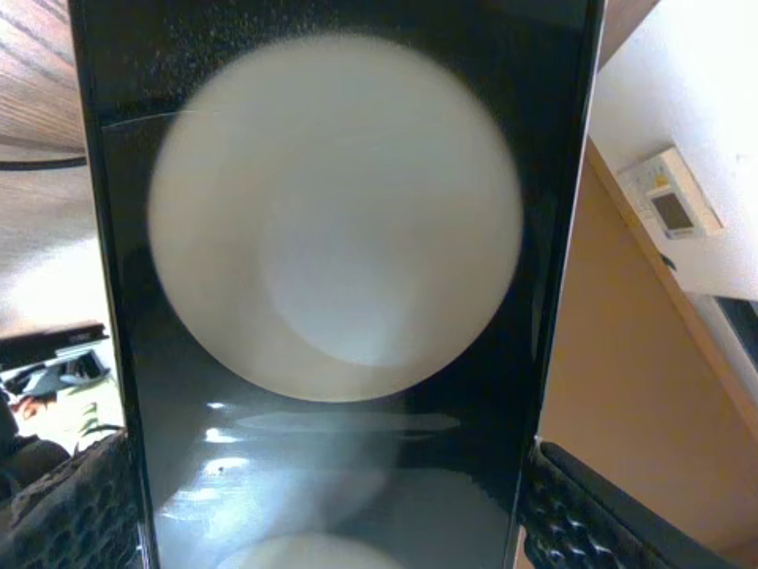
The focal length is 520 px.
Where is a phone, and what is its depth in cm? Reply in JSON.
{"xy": [337, 141], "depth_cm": 7.3}
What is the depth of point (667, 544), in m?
0.06
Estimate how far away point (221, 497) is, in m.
0.09
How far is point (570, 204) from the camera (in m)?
0.08
